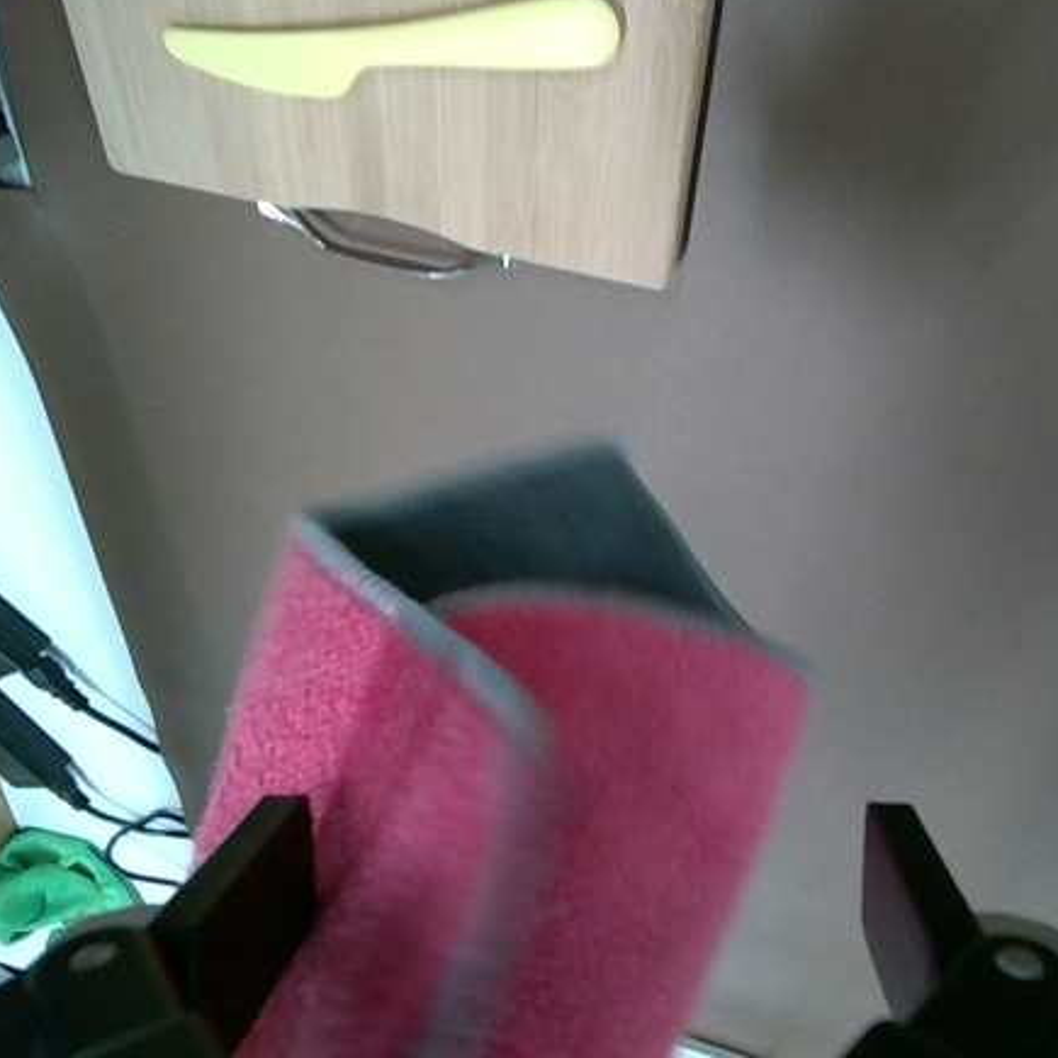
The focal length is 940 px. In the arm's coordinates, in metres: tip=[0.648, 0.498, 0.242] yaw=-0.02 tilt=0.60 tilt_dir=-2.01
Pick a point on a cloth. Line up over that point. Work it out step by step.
Cloth: at (536, 730)
Going straight down, the gripper lands at: (596, 820)
Offset right in the picture ≈ -0.007 m
Offset up in the picture ≈ 0.031 m
Picture right, in the arm's axes = (cos(yaw), sin(yaw)) = (cos(-0.02), sin(-0.02)) = (1.000, -0.020)
Picture up, in the arm's axes = (-sin(yaw), cos(yaw)) = (0.020, 1.000)
Move = offset right × picture right + offset up × picture up = -0.007 × (1.000, -0.020) + 0.031 × (0.020, 1.000) = (-0.006, 0.031) m
Goal = tip + move = (0.648, 0.498) + (-0.006, 0.031) = (0.642, 0.529) m
Length of the move = √((-0.006)² + 0.031²) = 0.032 m
Lined up before moving (within 0.02 m)? 0.032 ≥ 0.02, so no
